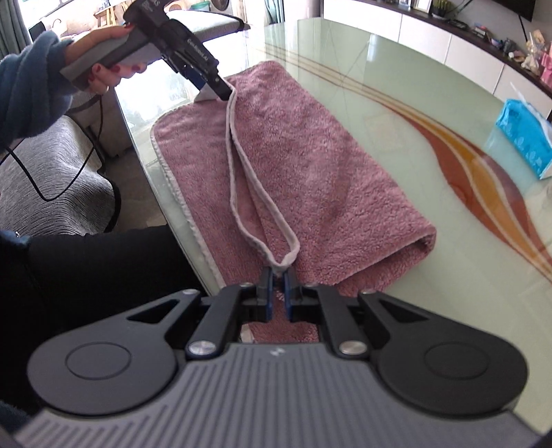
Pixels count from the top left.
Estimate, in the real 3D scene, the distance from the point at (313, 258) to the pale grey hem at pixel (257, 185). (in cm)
9.2 cm
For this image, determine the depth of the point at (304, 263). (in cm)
16.8 cm
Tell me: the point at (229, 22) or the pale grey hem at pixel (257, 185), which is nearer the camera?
The pale grey hem at pixel (257, 185)
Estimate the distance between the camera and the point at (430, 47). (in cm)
114.3 cm
